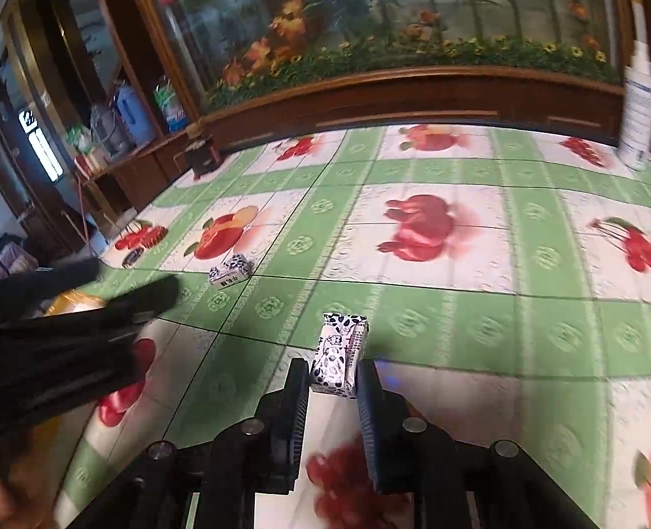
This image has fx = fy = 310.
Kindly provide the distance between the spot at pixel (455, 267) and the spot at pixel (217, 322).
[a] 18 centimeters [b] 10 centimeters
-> [a]
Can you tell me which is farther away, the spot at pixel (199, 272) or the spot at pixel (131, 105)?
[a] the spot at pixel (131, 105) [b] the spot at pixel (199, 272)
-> [a]
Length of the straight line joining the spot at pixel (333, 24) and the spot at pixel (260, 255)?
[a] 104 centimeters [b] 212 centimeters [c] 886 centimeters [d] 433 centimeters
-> [a]
